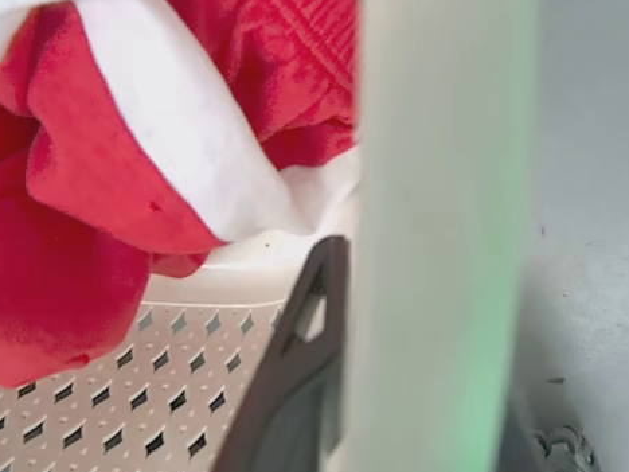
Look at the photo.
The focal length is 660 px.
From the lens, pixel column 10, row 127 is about 169 mm away.
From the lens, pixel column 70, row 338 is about 169 mm away.
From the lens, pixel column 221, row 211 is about 161 mm away.
